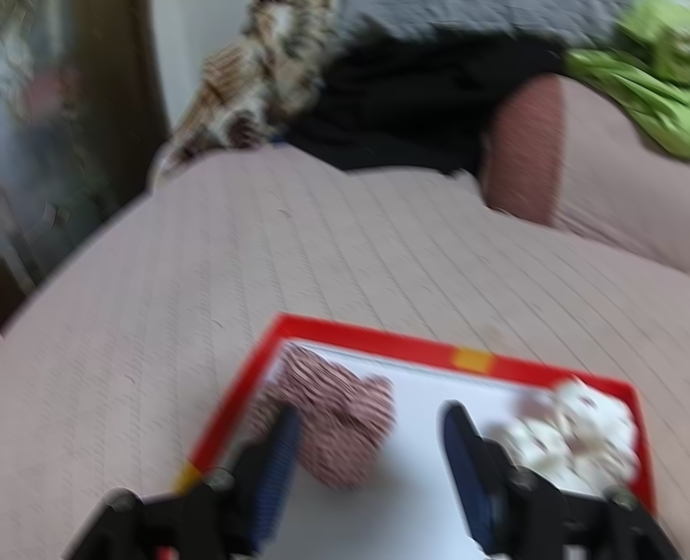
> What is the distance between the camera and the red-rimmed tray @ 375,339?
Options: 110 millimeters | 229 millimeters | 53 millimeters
229 millimeters
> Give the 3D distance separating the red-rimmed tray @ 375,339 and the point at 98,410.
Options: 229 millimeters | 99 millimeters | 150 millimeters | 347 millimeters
229 millimeters
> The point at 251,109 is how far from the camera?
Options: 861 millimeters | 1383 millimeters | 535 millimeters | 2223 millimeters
535 millimeters
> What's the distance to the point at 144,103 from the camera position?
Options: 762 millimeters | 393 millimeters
762 millimeters
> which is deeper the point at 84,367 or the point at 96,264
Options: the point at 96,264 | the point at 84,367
the point at 96,264
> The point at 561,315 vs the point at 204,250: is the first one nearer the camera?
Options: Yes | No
Yes
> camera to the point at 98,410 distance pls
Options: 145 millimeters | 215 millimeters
215 millimeters
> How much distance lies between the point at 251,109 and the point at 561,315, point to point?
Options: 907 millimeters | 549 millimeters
549 millimeters
